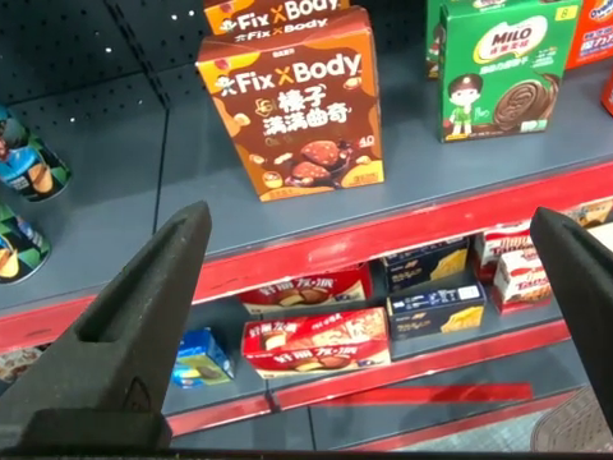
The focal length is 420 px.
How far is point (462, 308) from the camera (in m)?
0.725
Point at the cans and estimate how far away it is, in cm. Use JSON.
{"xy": [8, 141], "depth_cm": 45.5}
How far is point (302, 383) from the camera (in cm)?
75.0
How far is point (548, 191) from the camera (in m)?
0.426
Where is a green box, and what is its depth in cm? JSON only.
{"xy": [498, 64], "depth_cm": 39.0}
